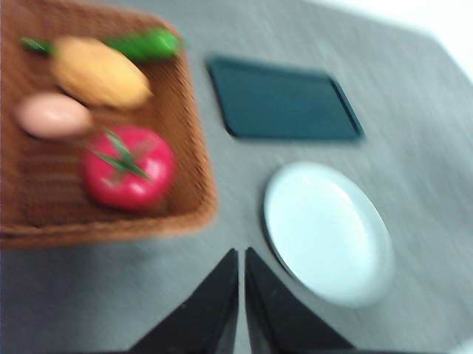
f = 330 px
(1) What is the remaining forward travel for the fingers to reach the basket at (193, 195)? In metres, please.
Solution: 0.20 m.
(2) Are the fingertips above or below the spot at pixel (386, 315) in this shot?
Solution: In the shot, the fingertips are above the spot at pixel (386, 315).
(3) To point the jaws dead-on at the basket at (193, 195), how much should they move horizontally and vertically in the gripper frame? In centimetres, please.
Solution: Shift 5 cm to the left and 6 cm down.
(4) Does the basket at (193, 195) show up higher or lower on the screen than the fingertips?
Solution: The basket at (193, 195) is higher in the image.
